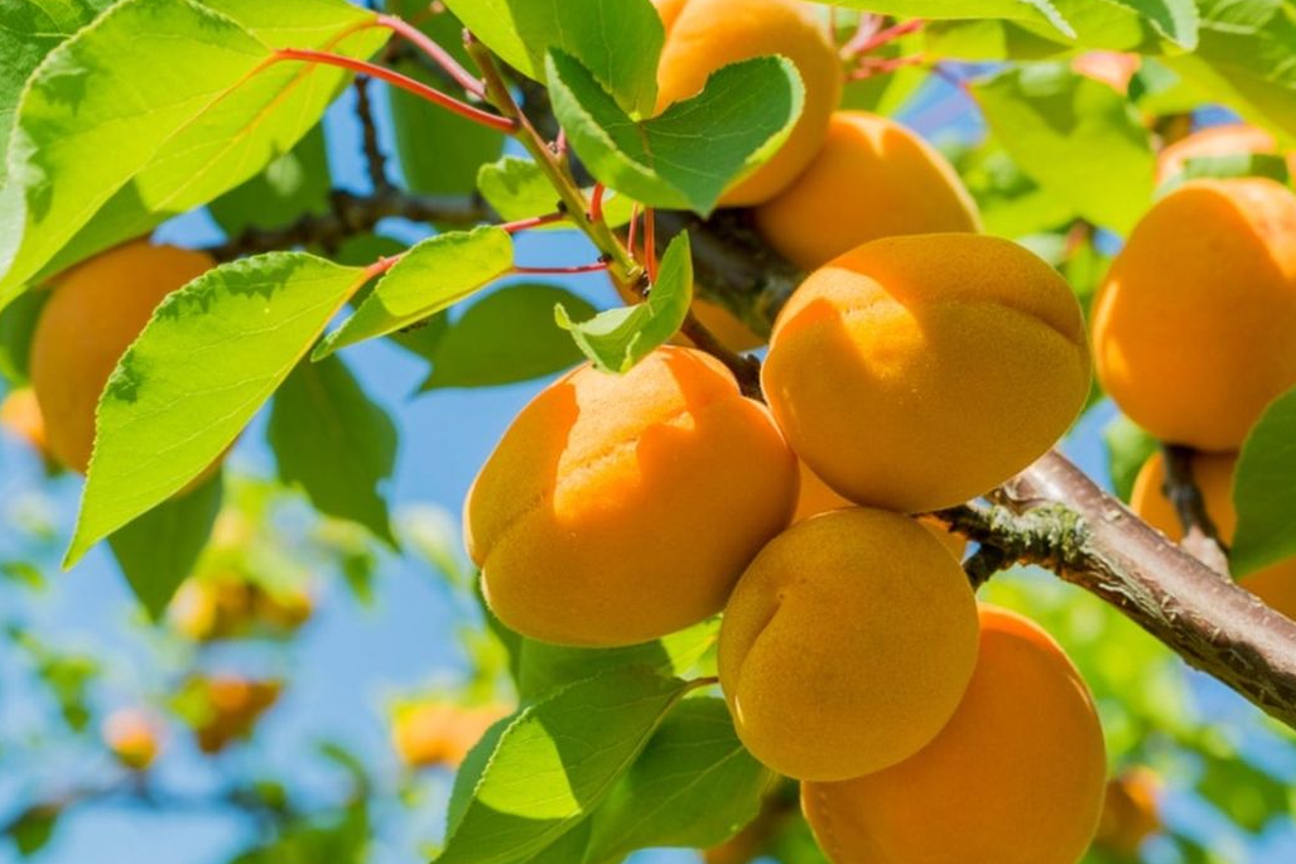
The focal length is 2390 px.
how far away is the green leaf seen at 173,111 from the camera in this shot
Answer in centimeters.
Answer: 33 cm.
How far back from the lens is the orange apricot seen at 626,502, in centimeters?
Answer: 35 cm.
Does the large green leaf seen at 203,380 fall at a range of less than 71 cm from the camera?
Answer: Yes.
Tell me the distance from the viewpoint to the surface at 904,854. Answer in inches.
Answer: 15 in.
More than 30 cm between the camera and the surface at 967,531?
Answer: Yes.
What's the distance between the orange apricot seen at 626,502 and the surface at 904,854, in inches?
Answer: 3 in.
